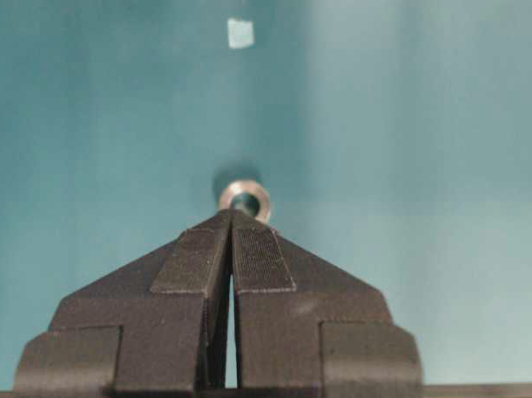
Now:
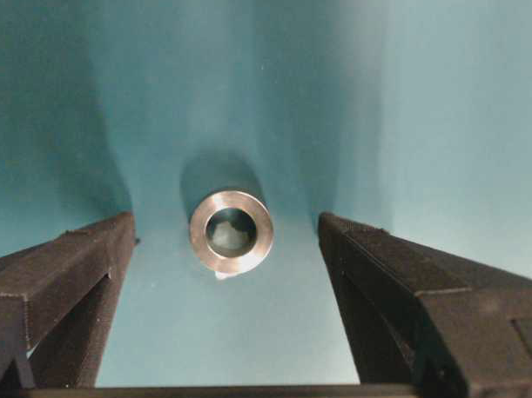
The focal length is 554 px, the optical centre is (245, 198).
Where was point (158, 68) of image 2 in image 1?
[199, 106]
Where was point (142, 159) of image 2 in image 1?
[190, 161]
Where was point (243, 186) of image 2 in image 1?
[252, 176]
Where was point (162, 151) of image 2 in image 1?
[202, 156]
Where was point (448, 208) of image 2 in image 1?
[379, 187]
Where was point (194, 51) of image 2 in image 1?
[221, 96]
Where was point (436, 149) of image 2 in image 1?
[369, 151]
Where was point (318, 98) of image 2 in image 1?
[295, 122]
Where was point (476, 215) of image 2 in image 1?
[397, 191]
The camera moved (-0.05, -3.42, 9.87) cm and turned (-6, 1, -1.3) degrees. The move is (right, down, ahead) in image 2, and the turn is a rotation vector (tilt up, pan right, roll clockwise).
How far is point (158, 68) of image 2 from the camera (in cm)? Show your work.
Same point in image 1: (199, 106)
Lens distortion: small
Without the rotation = (199, 106) rotated by (6, -1, 1.3) degrees = (191, 44)
Shift in x = 191 - 158 = 33 px
Pixels from centre = 191 - 245 = -54 px
Depth = (focal length * move right - pixels from centre * move ahead) / shift = (554 * (-0.05) - (-54) * 9.87) / 33 = (-27.7 - (-532.98)) / 33 = 505.28 / 33 = 15.3 cm
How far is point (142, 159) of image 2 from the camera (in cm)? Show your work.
Same point in image 1: (190, 161)
Lens distortion: small
Without the rotation = (190, 161) rotated by (6, -1, 1.3) degrees = (181, 101)
Shift in y = 101 - 159 = -58 px
Pixels from centre = 101 - 198 = -97 px
Depth = (focal length * move down - pixels from centre * move ahead) / shift = (554 * (-3.42) - (-97) * 9.87) / (-58) = (-1894.68 - (-957.39)) / (-58) = -937.29 / (-58) = 16.2 cm
